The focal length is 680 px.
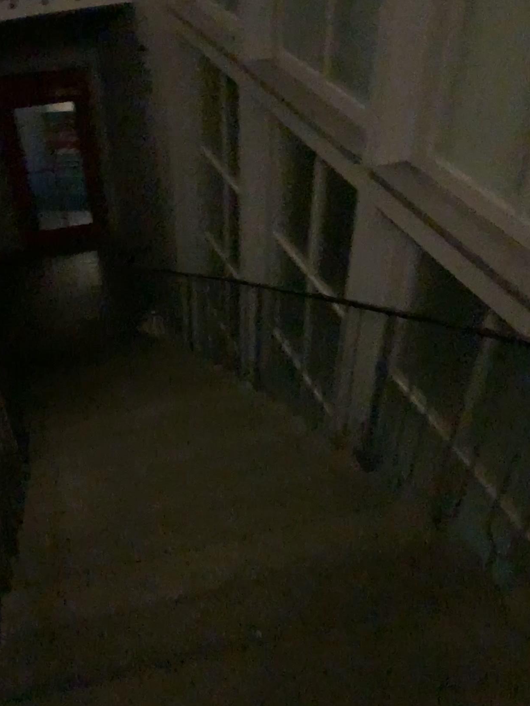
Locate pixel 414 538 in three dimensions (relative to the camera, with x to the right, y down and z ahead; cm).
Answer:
(56, 70, 254)

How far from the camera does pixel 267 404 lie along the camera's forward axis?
4.60 metres

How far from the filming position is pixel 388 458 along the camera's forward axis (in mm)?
3079

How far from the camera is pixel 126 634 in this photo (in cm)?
211

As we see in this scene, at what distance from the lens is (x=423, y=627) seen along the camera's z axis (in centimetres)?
194

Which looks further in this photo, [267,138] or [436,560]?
[267,138]

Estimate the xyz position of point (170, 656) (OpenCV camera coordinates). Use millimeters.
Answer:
(-276, 891, 1963)

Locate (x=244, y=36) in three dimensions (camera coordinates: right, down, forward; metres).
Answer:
(-0.13, -2.03, 4.38)

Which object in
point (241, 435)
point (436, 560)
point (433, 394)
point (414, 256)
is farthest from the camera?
point (241, 435)

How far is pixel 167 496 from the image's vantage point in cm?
314

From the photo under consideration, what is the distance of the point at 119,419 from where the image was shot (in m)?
4.58

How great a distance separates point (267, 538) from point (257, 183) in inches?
115

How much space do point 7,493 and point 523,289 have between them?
6.41ft

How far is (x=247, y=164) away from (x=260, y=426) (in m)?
1.95

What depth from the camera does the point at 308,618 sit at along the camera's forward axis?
2047 mm

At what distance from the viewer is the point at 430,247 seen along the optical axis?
2710 mm

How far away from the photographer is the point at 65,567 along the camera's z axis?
2.52 m

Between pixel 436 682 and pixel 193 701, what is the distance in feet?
2.08

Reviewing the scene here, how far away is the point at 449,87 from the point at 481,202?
0.52 m

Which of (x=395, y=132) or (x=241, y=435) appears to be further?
(x=241, y=435)

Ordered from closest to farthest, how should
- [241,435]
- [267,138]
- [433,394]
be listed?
[433,394]
[241,435]
[267,138]

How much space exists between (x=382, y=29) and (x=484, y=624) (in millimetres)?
2278
